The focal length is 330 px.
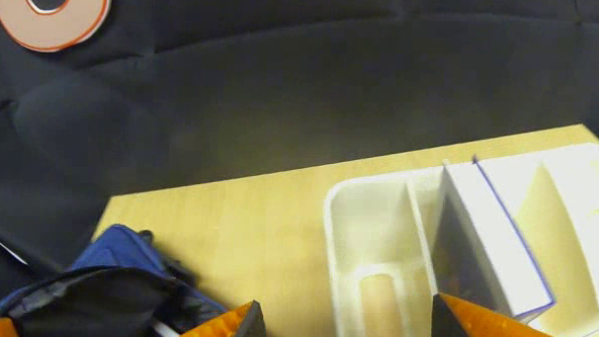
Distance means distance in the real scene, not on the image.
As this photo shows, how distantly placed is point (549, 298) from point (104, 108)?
1.961ft

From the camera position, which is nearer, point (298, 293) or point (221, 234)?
point (298, 293)

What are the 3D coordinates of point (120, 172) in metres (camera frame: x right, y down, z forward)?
(-0.359, 0.009, 0.587)

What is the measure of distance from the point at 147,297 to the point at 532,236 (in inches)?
19.03

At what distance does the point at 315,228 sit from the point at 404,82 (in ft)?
0.963

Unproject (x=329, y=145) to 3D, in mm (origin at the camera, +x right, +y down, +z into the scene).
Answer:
(53, -47, 577)

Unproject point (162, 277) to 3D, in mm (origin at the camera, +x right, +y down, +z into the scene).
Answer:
(-160, 140, 334)

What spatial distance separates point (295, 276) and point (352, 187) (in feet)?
0.706

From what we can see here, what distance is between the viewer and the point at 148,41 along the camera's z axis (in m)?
0.373

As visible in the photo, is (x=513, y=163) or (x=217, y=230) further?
(x=217, y=230)

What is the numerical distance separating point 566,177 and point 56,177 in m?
0.868

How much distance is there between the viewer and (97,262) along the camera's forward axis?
389 millimetres

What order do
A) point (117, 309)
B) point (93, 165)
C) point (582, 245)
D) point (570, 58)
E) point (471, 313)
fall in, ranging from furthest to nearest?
1. point (93, 165)
2. point (570, 58)
3. point (117, 309)
4. point (582, 245)
5. point (471, 313)

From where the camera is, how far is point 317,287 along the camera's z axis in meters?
0.437

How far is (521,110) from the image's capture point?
0.512 metres

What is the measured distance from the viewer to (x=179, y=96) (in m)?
0.463

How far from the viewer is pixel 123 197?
657 millimetres

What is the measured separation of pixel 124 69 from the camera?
1.329 ft

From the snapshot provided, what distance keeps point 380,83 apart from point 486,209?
30.4 cm

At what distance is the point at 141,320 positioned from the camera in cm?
31.3

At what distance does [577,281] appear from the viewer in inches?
9.33

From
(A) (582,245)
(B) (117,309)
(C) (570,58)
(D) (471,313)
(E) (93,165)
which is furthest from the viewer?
(E) (93,165)

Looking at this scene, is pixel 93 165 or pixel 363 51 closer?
pixel 363 51
